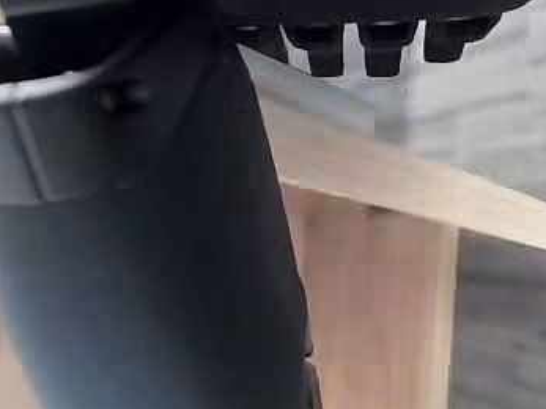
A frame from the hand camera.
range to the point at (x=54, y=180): 5.4 centimeters
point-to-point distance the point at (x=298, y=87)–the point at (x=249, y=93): 4.9 centimeters
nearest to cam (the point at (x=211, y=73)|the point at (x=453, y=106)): the point at (x=211, y=73)
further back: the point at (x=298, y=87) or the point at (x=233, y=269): the point at (x=298, y=87)
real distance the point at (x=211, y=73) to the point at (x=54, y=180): 2.2 centimeters
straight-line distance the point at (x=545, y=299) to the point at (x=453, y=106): 39.4 centimeters
